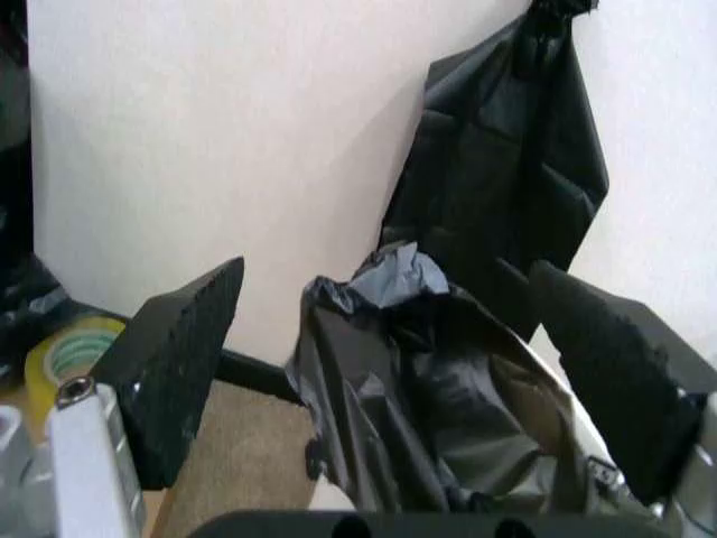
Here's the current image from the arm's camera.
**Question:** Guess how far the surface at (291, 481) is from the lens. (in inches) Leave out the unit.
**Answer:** 22.0

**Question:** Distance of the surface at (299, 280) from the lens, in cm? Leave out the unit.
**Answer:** 57.9

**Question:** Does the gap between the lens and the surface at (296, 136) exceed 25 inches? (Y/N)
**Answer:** N

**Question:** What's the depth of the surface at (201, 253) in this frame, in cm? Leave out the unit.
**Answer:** 54.8

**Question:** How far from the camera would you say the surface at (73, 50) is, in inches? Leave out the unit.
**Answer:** 17.4

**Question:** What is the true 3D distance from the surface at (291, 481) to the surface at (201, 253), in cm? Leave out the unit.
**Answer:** 29.5

